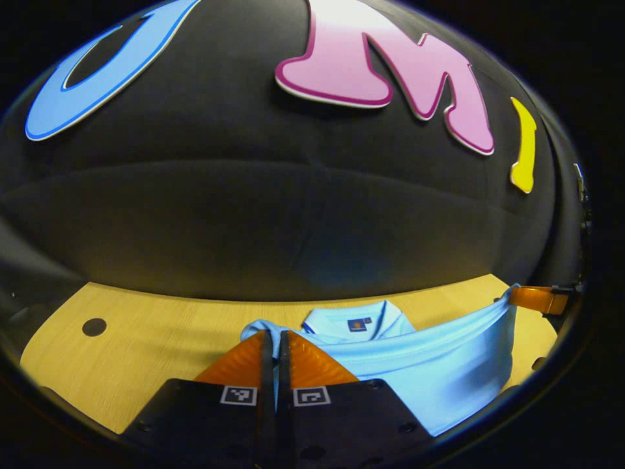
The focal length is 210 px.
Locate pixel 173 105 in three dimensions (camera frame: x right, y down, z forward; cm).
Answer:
(-11.9, -13.7, 12.3)

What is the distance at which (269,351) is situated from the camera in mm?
99

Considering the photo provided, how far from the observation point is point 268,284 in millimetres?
286

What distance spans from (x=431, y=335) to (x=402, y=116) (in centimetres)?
28.6

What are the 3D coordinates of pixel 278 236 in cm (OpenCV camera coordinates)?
(-3.8, 0.2, 23.3)

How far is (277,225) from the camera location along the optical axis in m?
0.223

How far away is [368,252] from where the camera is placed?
27.4 cm

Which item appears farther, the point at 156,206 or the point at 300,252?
the point at 300,252

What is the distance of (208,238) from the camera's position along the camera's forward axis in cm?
21.6

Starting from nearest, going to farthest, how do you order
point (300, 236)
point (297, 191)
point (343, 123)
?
point (343, 123), point (297, 191), point (300, 236)

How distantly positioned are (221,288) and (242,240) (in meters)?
0.113

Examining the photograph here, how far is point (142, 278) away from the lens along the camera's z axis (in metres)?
0.239

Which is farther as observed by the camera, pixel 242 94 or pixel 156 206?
pixel 156 206

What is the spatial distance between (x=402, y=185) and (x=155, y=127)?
0.269 metres

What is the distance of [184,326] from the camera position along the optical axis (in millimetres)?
236

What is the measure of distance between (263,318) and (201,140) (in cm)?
29.2

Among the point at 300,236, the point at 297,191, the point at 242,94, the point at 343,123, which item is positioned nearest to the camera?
the point at 242,94

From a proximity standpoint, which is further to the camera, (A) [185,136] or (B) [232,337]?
(B) [232,337]

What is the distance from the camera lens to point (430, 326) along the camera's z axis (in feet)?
0.926

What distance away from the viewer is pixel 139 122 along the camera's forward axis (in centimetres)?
11.9

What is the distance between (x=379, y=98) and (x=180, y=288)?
0.385 metres

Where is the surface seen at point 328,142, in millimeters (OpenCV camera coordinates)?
(18, -97, 179)

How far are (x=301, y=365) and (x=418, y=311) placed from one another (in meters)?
0.316
